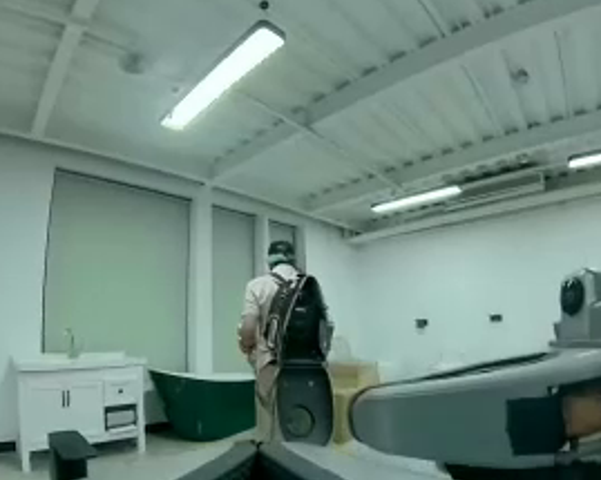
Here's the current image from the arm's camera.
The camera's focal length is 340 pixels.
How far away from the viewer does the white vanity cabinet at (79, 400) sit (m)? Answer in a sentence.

The image puts the white vanity cabinet at (79, 400) at a depth of 2.14 m.

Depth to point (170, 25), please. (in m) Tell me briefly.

Point (170, 25) lies at roughly 2.05 m from the camera.

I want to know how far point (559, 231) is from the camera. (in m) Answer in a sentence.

Seen from the camera, point (559, 231) lies at a depth of 4.50 m.

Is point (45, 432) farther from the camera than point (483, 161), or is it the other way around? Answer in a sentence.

Of point (45, 432) and point (483, 161), the one with the larger depth is point (483, 161).

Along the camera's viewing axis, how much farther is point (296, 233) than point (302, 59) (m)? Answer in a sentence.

The camera's distance to point (296, 233) is greater than its distance to point (302, 59) by 3.01 m.

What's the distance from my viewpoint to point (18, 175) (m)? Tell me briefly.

The distance from the camera to point (18, 175) is 2.57 m.

